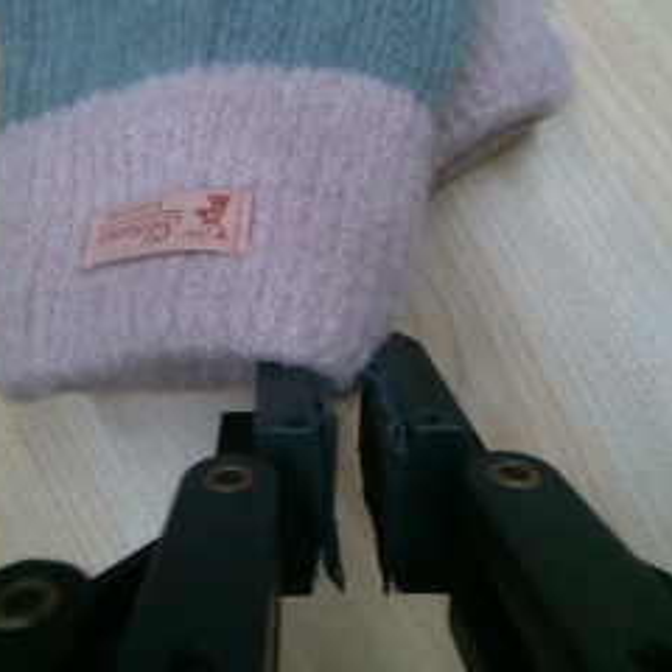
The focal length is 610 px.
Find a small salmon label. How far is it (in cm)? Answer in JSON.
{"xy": [169, 228], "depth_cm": 10.3}
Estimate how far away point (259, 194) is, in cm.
10.3
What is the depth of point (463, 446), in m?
0.07
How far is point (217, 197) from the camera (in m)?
0.10
